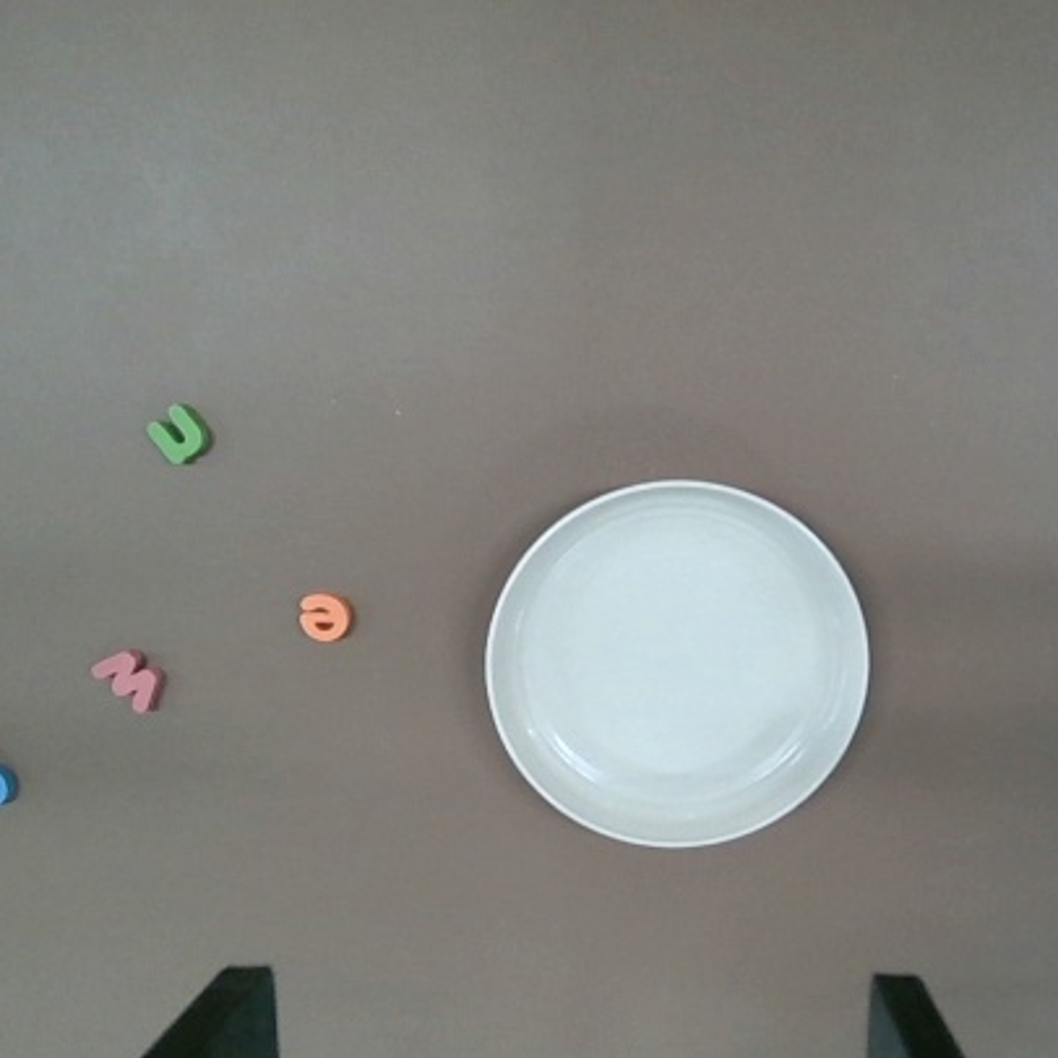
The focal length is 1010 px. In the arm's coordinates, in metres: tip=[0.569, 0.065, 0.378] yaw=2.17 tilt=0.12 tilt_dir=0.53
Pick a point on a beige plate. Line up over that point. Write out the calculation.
Beige plate: at (678, 663)
Where the gripper would land: (624, 579)
Gap right in the picture ≈ 0.028 m
Gap up in the picture ≈ -0.047 m
Picture right, in the arm's axes = (cos(yaw), sin(yaw)) = (cos(2.17), sin(2.17)) = (-0.564, 0.826)
Picture up, in the arm's axes = (-sin(yaw), cos(yaw)) = (-0.826, -0.564)
Move = gap right × picture right + gap up × picture up = 0.028 × (-0.564, 0.826) + (-0.047) × (-0.826, -0.564) = (0.023, 0.050) m
New position = tip + move = (0.569, 0.065) + (0.023, 0.050) = (0.592, 0.115) m
Length of the move = √(0.023² + 0.050²) = 0.055 m
Already lined up (within 0.02 m)? 0.055 ≥ 0.02, so no
